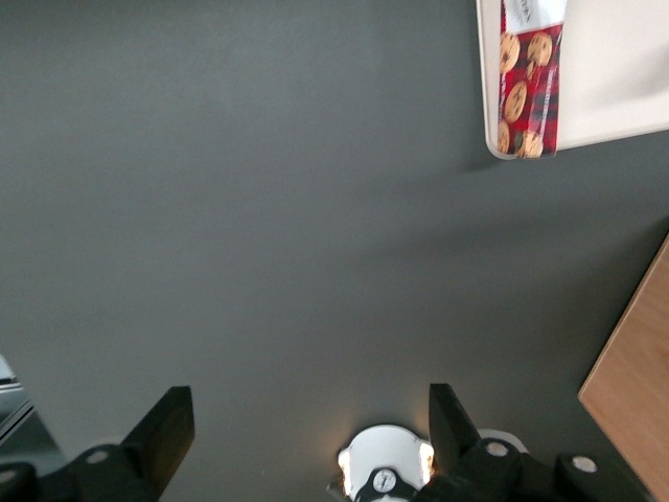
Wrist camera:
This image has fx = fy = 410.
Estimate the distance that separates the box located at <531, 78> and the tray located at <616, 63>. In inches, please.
5.1 in
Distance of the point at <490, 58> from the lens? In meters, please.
0.524 m
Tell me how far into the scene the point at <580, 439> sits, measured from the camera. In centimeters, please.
75.5 cm
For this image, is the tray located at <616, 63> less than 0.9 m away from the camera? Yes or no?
Yes
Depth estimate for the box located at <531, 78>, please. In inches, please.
19.6 in
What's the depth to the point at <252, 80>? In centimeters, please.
55.0 cm
